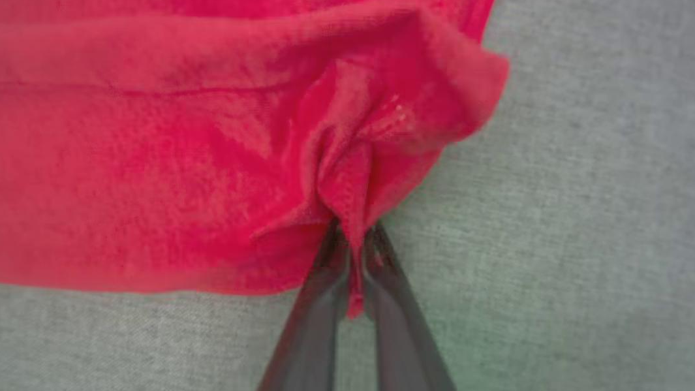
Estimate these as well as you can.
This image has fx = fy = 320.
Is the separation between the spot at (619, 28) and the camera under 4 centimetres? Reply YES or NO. NO
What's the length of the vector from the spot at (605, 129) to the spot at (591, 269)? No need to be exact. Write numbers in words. four centimetres
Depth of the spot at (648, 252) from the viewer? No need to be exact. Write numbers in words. eight centimetres
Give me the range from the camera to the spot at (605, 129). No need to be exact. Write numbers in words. eight centimetres
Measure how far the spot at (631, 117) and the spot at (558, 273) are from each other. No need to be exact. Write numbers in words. four centimetres
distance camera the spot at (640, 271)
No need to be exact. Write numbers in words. eight centimetres
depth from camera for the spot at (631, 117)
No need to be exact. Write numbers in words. eight centimetres
